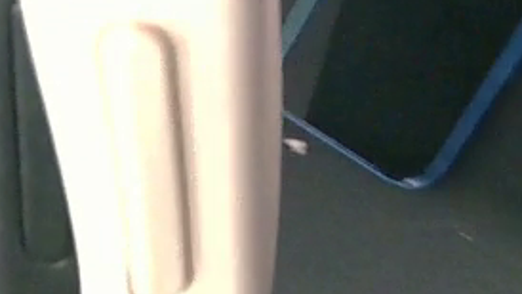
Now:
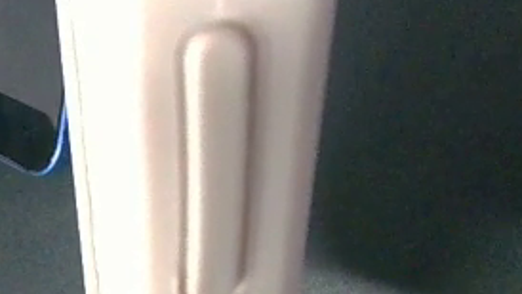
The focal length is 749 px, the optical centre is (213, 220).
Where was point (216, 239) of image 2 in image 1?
moved
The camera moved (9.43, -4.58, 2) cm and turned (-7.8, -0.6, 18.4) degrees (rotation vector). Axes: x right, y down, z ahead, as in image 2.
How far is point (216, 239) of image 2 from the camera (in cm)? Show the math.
Same point in image 1: it moved, so can't triangulate
Estimated depth ≈ 5.4 cm
